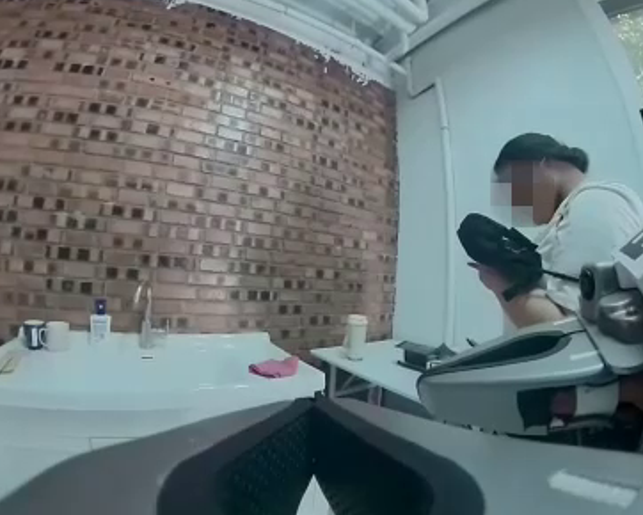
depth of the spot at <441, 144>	149 cm
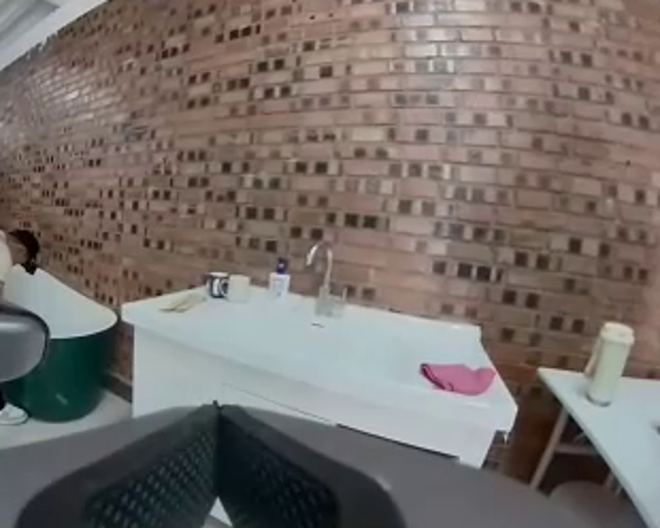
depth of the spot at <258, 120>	117 cm
